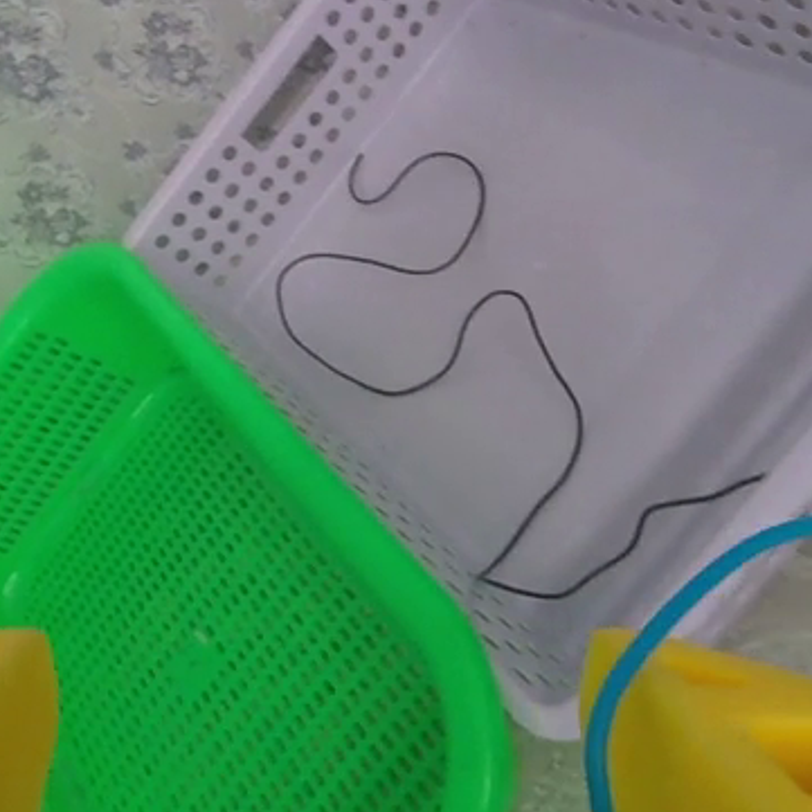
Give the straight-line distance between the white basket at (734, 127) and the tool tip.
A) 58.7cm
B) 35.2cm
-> B
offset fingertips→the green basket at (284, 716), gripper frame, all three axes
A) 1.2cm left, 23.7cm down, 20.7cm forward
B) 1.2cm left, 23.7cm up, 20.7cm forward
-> A
